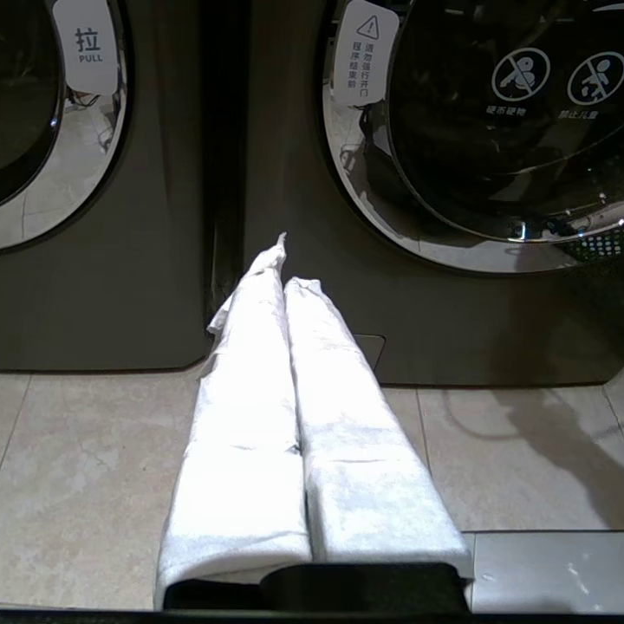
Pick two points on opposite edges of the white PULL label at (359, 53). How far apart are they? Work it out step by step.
Actual size: about 5.4 cm
Endpoints: (334, 48), (389, 59)
Apparent size = sqrt((389 - 334)^2 + (59 - 48)^2) = 56 px
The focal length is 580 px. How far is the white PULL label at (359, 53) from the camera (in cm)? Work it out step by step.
Depth = focal length * actual size / apparent size = 580 * 5.4 / 56 = 55.9 cm
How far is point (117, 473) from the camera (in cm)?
89.4
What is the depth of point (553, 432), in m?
0.946
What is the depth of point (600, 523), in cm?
84.9
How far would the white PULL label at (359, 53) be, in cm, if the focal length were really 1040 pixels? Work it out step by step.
Depth = focal length * actual size / apparent size = 1040 * 5.4 / 56 = 100.3 cm
